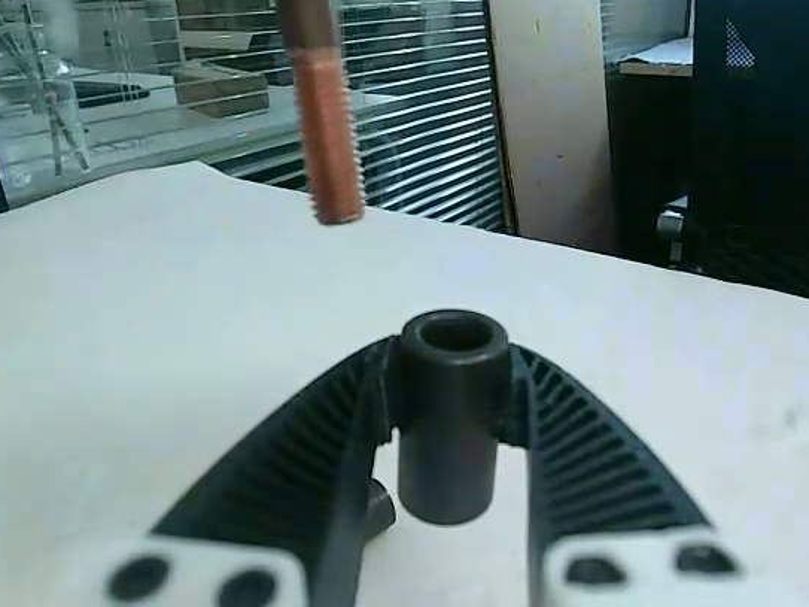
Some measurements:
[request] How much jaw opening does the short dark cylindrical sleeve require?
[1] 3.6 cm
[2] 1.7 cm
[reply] [2] 1.7 cm
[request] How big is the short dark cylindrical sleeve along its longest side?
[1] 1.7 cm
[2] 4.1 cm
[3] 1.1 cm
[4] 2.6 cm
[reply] [2] 4.1 cm
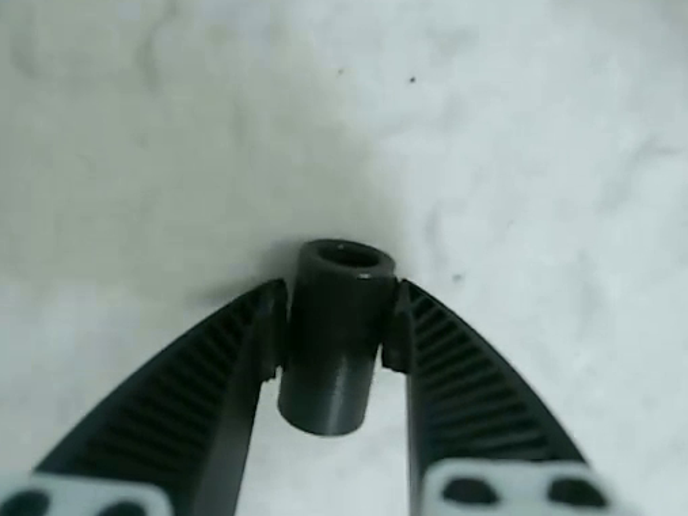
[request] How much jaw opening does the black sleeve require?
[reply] 1.8 cm.
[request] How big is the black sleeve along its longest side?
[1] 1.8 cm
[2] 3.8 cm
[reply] [2] 3.8 cm
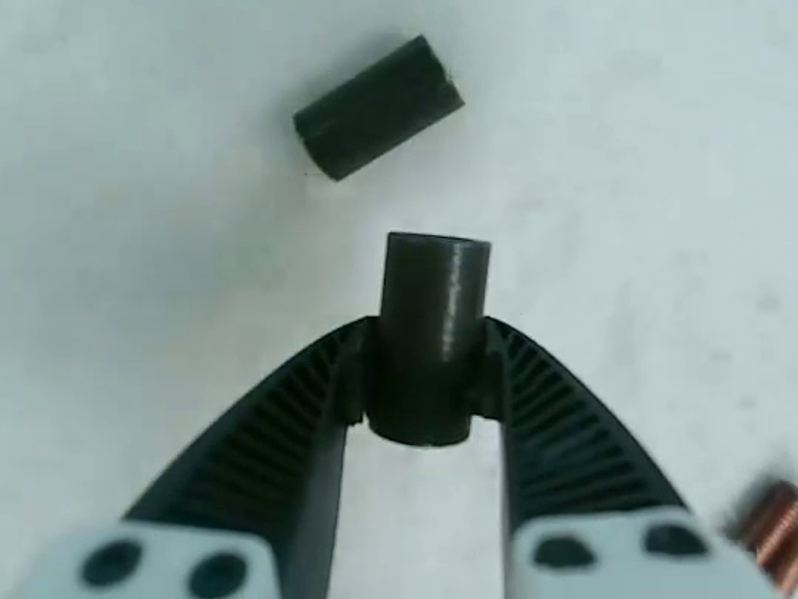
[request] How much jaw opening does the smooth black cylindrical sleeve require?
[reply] 1.9 cm.
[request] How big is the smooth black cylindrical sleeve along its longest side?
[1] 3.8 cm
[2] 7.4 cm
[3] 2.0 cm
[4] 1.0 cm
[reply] [1] 3.8 cm
